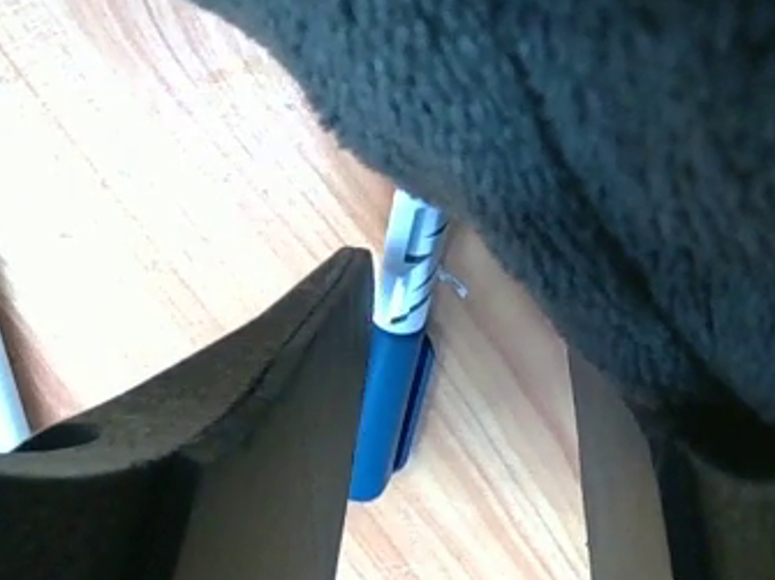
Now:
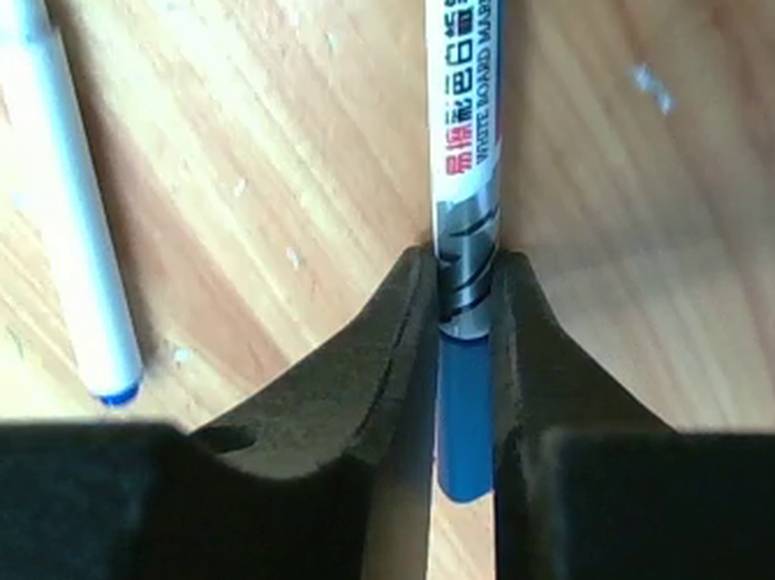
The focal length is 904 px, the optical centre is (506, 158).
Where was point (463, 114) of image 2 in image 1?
moved
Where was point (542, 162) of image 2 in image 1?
hidden
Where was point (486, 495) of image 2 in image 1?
on the gripper
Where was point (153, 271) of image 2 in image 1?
hidden
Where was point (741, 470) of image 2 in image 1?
on the gripper
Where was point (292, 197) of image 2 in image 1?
hidden
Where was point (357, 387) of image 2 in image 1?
on the gripper
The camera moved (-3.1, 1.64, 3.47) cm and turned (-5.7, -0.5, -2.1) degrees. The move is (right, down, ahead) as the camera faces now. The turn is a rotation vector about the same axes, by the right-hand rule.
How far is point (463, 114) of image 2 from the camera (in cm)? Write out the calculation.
In image 1: it moved, so can't triangulate
Depth by eye: about 12.1 cm
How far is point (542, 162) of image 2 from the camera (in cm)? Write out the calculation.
In image 1: hidden, so can't triangulate
Depth by eye: about 14.1 cm
